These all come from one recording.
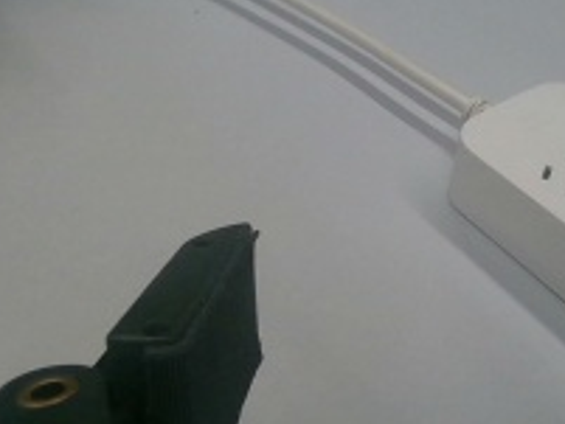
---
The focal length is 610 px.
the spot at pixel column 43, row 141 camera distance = 0.28 metres
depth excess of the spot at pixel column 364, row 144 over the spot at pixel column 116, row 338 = 0.19 metres
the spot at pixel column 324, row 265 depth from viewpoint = 0.22 metres
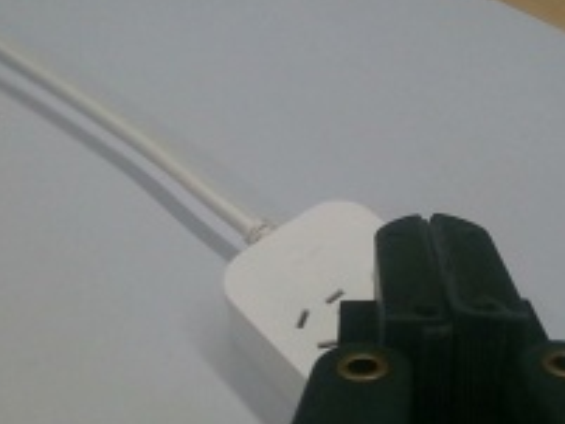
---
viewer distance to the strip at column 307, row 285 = 0.22 metres
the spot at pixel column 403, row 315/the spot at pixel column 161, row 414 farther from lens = The spot at pixel column 161, row 414
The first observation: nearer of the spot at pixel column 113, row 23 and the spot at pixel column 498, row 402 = The spot at pixel column 498, row 402
